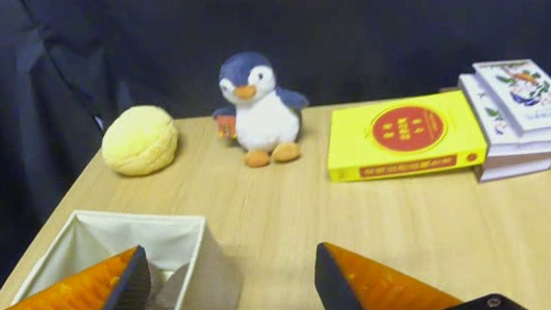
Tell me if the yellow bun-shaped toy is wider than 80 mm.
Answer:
yes
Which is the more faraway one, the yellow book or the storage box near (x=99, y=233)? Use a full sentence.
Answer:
Of the yellow book and the storage box near (x=99, y=233), the one sitting further away is the yellow book.
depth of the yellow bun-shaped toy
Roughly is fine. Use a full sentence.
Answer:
The camera depth at the yellow bun-shaped toy is 630 mm.
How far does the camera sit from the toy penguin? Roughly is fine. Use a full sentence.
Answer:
From the viewpoint of this photo, the toy penguin is 587 mm away.
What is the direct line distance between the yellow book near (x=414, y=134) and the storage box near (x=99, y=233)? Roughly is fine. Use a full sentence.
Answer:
The yellow book near (x=414, y=134) and the storage box near (x=99, y=233) are 497 mm apart.
